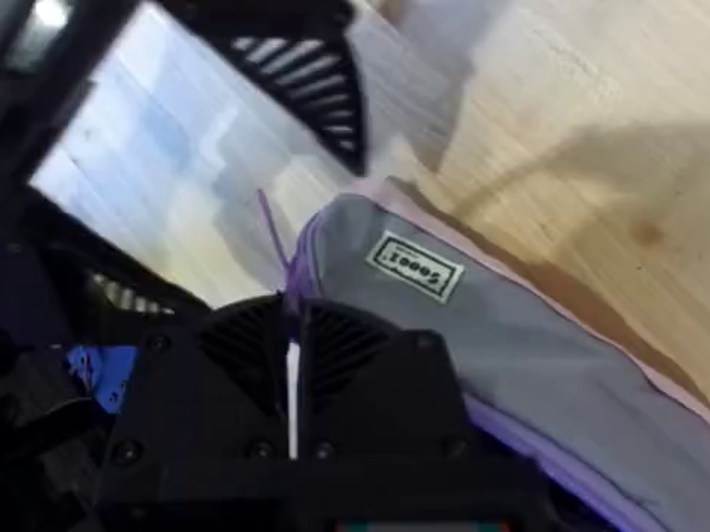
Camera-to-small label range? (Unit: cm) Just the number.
24.0
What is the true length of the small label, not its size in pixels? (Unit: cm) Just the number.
3.9
